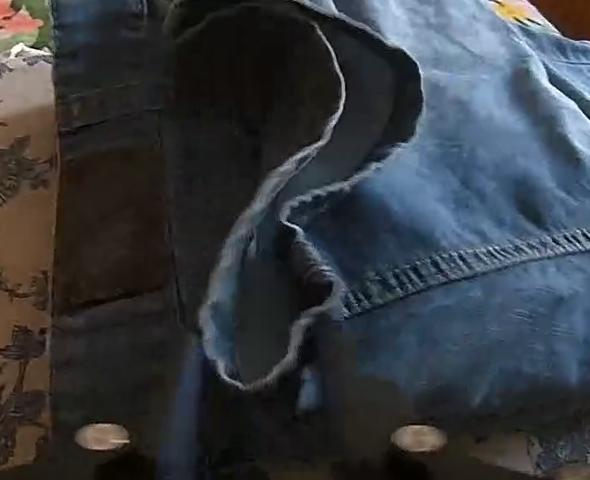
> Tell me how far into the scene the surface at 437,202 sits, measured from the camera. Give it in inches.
about 7.4 inches
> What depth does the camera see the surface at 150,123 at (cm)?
about 19.8 centimetres
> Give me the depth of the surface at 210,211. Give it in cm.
about 17.0 centimetres
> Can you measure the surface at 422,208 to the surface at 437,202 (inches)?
about 0.4 inches
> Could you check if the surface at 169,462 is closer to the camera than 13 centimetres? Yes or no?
yes
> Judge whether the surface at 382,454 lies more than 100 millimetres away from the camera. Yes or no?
no
